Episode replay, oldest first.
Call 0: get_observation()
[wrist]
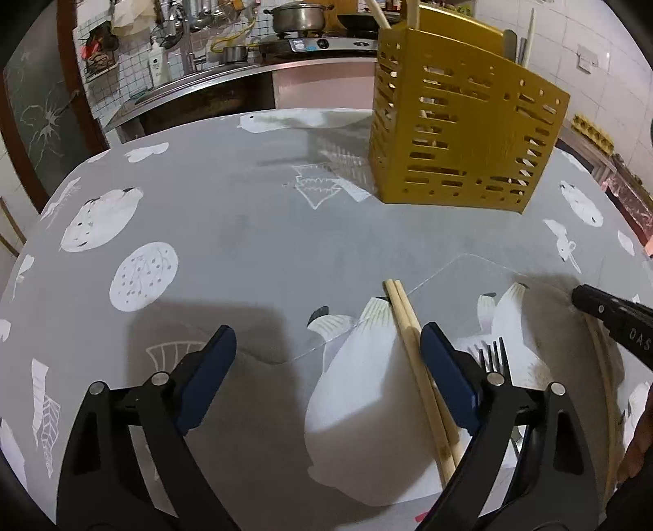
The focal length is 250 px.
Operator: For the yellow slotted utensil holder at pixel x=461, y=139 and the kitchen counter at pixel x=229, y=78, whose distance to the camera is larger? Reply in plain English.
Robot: Comparing the yellow slotted utensil holder at pixel x=461, y=139 with the kitchen counter at pixel x=229, y=78, the object at greater depth is the kitchen counter.
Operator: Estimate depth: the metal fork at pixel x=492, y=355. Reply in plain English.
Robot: The z-distance from the camera to the metal fork at pixel x=492, y=355 is 110 millimetres.
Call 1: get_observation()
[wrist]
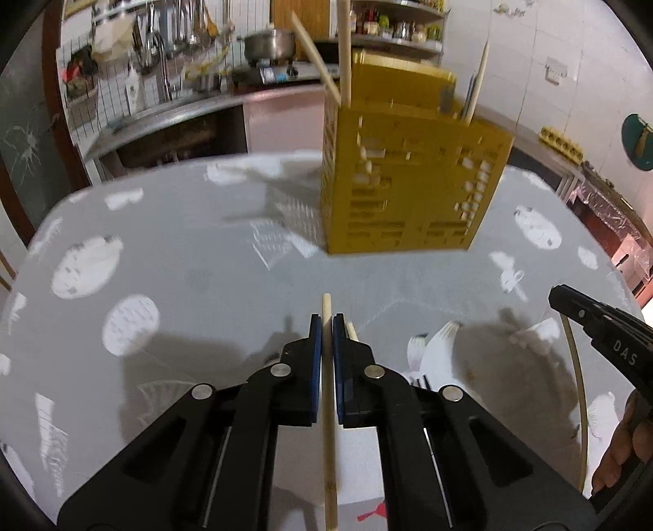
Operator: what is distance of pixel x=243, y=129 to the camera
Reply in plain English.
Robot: The estimated depth of pixel x=243, y=129 from the camera is 854 millimetres.
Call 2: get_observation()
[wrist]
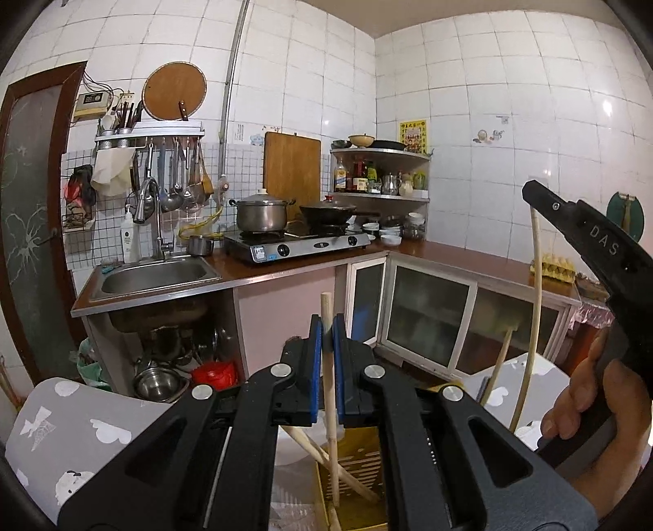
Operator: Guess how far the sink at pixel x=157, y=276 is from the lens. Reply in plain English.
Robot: The scene depth at the sink at pixel x=157, y=276 is 848 millimetres.
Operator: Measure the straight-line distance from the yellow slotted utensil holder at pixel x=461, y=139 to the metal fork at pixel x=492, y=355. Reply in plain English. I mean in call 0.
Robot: The distance separating the yellow slotted utensil holder at pixel x=461, y=139 and the metal fork at pixel x=492, y=355 is roughly 140 millimetres.
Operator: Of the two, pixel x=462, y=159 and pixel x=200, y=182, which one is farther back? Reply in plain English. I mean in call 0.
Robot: Of pixel x=462, y=159 and pixel x=200, y=182, the more remote from the camera is pixel x=200, y=182.
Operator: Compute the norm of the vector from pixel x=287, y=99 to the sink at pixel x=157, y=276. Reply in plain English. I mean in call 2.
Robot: Taking depth into account, pixel x=287, y=99 and the sink at pixel x=157, y=276 are 1326 millimetres apart.
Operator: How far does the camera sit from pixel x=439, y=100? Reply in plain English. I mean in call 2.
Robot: The camera sees pixel x=439, y=100 at a depth of 1505 millimetres.
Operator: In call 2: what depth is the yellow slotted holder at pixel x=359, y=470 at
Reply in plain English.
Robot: The yellow slotted holder at pixel x=359, y=470 sits 160 millimetres from the camera.
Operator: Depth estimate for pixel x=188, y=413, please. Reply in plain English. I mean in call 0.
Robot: Pixel x=188, y=413 sits 61 millimetres from the camera.
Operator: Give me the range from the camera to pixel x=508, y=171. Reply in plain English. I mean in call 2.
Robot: The camera sees pixel x=508, y=171 at a depth of 1260 millimetres.
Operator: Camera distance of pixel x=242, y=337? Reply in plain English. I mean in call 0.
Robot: From the lens, pixel x=242, y=337 is about 120 millimetres away.
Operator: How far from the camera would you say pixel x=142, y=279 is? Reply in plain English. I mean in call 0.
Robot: Pixel x=142, y=279 lies at roughly 138 millimetres from the camera.
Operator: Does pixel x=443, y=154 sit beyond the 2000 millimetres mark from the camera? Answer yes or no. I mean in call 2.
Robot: no
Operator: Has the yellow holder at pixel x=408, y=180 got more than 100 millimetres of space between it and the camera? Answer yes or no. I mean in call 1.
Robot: yes
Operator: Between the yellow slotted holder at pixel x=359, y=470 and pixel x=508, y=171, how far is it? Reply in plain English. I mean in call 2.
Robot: Measured in 3D, the distance from pixel x=508, y=171 to the yellow slotted holder at pixel x=359, y=470 is 1772 millimetres.
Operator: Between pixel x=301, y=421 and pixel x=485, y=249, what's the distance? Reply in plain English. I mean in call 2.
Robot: Between pixel x=301, y=421 and pixel x=485, y=249, the distance is 1805 millimetres.
